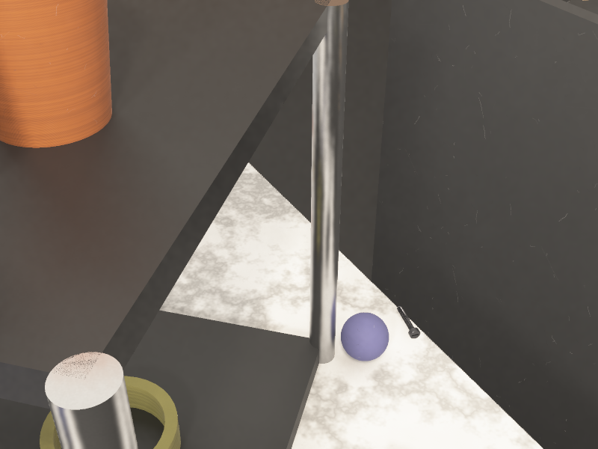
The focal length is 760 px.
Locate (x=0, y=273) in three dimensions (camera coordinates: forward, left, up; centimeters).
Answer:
(24.8, 9.8, -1.6)

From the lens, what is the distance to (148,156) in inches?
12.15

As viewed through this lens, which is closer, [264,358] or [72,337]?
[72,337]

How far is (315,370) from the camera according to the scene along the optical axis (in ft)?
2.01

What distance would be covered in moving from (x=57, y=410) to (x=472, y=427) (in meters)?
0.43

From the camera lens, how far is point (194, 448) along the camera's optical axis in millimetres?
538

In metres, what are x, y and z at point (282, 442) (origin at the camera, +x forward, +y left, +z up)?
(0.542, 0.012, -0.156)

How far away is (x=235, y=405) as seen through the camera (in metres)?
0.57

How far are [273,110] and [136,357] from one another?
0.32 m

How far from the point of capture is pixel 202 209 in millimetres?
287

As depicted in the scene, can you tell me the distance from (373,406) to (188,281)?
0.22m

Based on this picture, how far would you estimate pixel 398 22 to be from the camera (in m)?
1.00

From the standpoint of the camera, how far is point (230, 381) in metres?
0.59

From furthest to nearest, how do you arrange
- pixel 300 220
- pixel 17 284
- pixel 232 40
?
pixel 300 220 → pixel 232 40 → pixel 17 284

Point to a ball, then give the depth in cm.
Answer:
[365,336], 60.4 cm

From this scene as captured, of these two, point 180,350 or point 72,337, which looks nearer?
point 72,337

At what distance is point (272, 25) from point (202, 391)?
11.50 inches

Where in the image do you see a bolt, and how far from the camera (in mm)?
[412,330], 645 mm

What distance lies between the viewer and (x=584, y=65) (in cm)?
75.7
